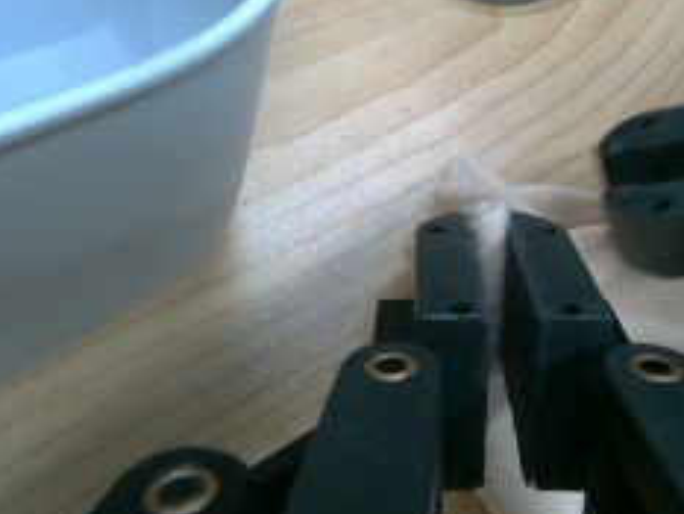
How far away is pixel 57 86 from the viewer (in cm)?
16.0

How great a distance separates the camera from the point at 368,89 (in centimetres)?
18.3

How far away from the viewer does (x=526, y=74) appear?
0.199 meters

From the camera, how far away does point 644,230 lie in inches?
4.47

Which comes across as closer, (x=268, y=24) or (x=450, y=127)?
(x=268, y=24)

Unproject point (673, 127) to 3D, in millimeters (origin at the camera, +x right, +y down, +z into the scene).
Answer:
(65, -25, 118)

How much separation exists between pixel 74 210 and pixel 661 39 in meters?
0.218

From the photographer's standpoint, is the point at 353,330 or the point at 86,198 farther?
the point at 353,330

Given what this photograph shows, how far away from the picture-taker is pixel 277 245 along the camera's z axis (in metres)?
0.156

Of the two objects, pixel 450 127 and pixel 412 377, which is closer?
pixel 412 377

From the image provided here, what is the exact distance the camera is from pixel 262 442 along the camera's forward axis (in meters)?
0.135

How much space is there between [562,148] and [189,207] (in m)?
0.122

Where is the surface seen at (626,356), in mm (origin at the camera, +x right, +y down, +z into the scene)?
(32, 11, 68)

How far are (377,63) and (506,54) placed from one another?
0.046 m

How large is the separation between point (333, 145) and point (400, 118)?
23mm

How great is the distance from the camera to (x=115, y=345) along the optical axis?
5.45 inches

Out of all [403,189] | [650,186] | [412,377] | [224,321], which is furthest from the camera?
[403,189]

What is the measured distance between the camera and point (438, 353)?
0.255 ft

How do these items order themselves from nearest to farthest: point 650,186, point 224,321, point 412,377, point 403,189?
point 412,377 < point 650,186 < point 224,321 < point 403,189

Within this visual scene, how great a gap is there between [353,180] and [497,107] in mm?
56

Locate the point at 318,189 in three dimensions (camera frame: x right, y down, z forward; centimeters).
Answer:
(-0.5, -1.7, 16.5)

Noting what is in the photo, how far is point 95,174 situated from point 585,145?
15.3cm

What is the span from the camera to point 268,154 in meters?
0.166
